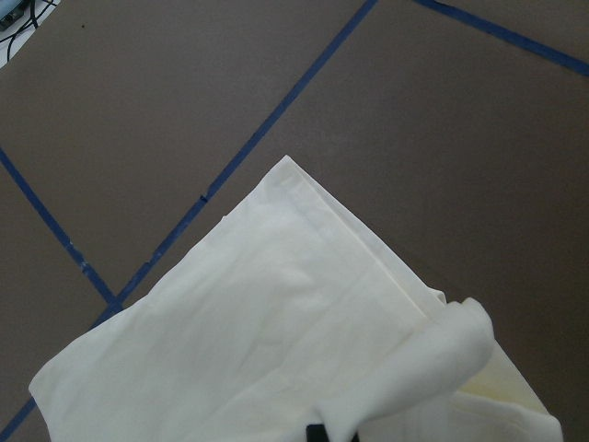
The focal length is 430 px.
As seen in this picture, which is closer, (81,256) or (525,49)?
(525,49)

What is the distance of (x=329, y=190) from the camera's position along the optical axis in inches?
13.98

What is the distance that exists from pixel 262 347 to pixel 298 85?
0.779 feet

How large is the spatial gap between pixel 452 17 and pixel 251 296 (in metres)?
0.291

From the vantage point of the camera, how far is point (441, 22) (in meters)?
0.368

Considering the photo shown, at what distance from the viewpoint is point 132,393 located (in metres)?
0.355

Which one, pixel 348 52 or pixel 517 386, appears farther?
pixel 348 52

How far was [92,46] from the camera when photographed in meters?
0.527

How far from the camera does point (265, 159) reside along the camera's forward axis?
1.266 ft

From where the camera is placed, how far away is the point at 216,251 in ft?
1.206

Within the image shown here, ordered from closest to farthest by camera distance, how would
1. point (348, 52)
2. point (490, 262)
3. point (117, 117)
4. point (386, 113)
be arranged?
1. point (490, 262)
2. point (386, 113)
3. point (348, 52)
4. point (117, 117)

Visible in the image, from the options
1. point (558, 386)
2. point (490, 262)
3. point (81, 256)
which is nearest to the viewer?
point (558, 386)

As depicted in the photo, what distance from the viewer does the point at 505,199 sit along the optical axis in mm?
305

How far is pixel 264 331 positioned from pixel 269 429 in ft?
0.229

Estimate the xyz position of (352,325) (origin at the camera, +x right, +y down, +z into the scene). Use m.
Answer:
(0.042, 0.077, 0.311)

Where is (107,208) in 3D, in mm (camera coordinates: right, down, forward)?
(-191, -11, 433)

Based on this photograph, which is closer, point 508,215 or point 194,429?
point 508,215

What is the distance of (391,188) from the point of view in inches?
13.27

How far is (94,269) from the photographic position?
413mm

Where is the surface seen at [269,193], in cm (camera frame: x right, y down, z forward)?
(-2.3, -2.3, 37.2)

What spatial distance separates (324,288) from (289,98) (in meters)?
0.183

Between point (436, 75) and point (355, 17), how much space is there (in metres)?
0.105

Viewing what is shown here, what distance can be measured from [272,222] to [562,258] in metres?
0.212
